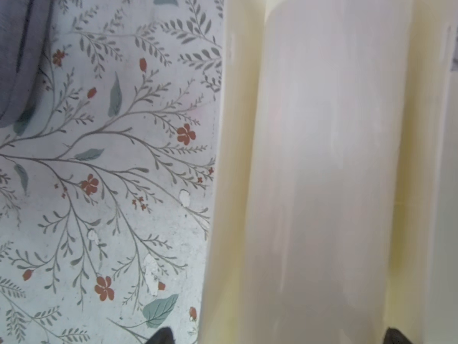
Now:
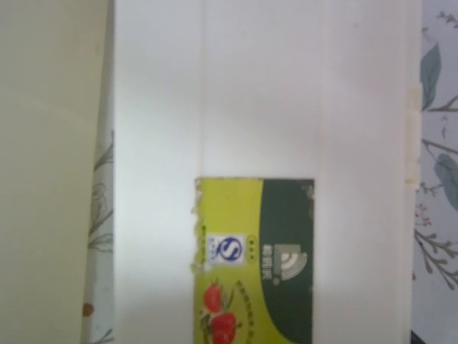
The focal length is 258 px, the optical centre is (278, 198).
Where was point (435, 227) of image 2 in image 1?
out of view
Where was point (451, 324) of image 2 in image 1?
out of view
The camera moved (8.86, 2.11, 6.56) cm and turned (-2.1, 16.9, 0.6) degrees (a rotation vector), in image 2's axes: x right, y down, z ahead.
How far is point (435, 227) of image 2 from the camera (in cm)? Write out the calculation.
In image 1: out of view, so can't triangulate
Depth by eye ≈ 10.7 cm
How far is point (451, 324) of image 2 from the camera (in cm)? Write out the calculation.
In image 1: out of view, so can't triangulate
Depth by eye ≈ 10.8 cm
